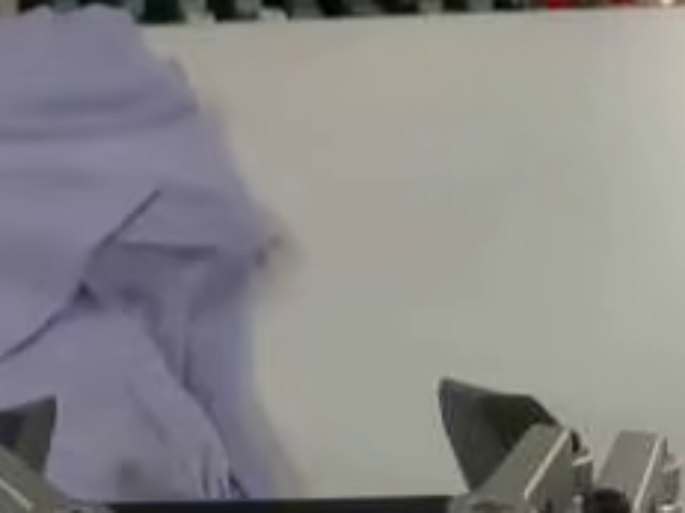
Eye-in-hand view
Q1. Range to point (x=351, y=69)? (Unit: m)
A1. I'd say 0.490 metres.

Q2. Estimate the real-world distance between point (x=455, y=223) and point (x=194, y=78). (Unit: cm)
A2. Estimated: 16.3 centimetres.

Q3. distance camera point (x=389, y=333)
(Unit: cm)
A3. I'd estimate 32.1 centimetres.

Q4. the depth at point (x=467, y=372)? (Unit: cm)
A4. About 30.9 centimetres from the camera.

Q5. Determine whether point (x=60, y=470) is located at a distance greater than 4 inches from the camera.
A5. Yes.

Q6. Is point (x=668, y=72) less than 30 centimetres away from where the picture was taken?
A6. No.

